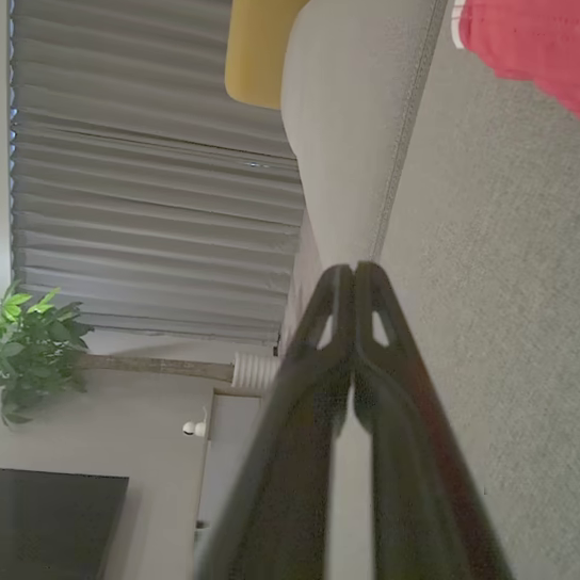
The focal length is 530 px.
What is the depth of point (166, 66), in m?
3.53
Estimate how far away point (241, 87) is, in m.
2.83
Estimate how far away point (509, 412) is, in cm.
20.4
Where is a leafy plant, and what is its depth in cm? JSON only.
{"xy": [28, 341], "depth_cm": 316.7}
